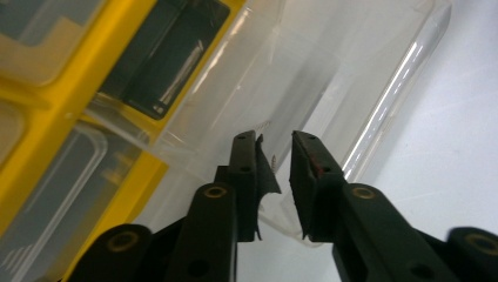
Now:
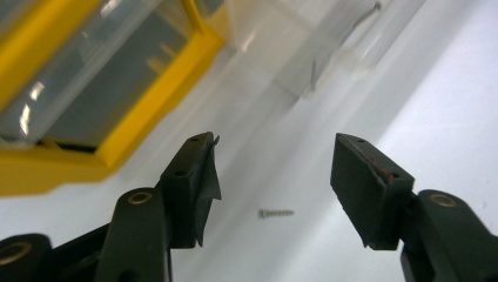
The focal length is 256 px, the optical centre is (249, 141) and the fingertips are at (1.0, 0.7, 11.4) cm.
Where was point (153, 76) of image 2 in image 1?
[114, 189]
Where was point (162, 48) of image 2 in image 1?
[118, 158]
